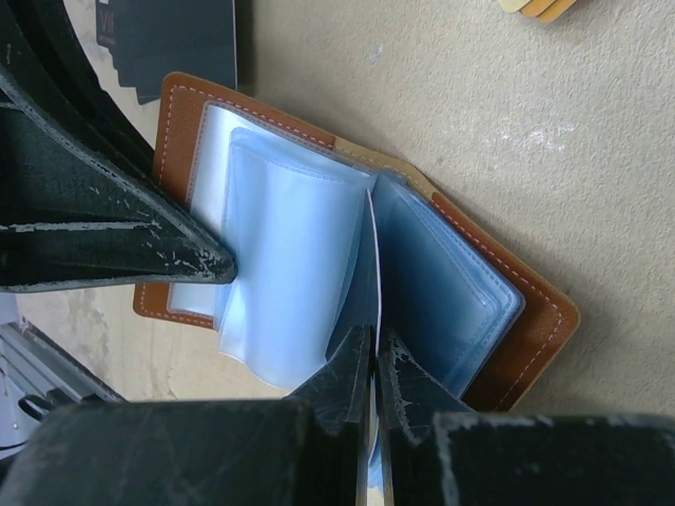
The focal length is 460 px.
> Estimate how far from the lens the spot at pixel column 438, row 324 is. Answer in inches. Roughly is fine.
5in
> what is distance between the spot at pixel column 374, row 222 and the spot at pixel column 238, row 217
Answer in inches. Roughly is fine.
2in
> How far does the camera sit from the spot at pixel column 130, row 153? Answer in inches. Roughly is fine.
7in
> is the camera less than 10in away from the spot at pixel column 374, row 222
Yes
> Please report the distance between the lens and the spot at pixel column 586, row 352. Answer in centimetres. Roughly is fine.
12cm
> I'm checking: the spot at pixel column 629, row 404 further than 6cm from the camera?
Yes
